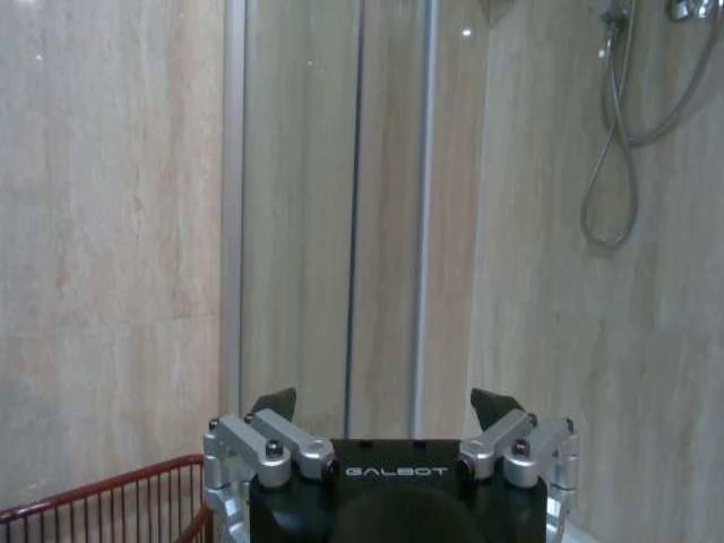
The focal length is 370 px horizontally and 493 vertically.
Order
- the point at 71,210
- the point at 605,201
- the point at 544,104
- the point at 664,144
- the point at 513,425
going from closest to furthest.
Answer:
1. the point at 513,425
2. the point at 71,210
3. the point at 664,144
4. the point at 605,201
5. the point at 544,104

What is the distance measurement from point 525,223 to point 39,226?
3.688 ft

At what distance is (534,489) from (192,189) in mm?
699

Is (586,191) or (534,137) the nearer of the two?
(586,191)

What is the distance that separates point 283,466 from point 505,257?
1.135 m

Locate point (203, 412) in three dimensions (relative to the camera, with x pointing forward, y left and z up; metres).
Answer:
(0.728, 0.325, -0.204)

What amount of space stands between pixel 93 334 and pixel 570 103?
118.4cm

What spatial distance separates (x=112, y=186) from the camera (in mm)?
610

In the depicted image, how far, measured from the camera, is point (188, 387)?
712 mm

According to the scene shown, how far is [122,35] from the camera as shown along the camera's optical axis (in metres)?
0.601

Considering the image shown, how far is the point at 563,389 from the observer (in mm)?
1026

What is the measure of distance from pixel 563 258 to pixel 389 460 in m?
1.049

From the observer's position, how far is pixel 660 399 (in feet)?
2.852

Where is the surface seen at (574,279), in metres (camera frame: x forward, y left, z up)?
(1.009, -0.569, -0.009)

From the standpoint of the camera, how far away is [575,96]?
1.012 metres

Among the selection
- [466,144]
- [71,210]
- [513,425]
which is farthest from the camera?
[466,144]

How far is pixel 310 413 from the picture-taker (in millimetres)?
883

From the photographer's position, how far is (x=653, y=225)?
2.894ft

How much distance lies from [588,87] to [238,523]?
45.49 inches

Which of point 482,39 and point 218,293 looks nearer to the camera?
point 218,293

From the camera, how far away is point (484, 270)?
1213 millimetres

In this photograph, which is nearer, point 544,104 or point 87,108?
point 87,108

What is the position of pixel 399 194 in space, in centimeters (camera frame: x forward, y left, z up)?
(103.5, -9.3, 17.2)
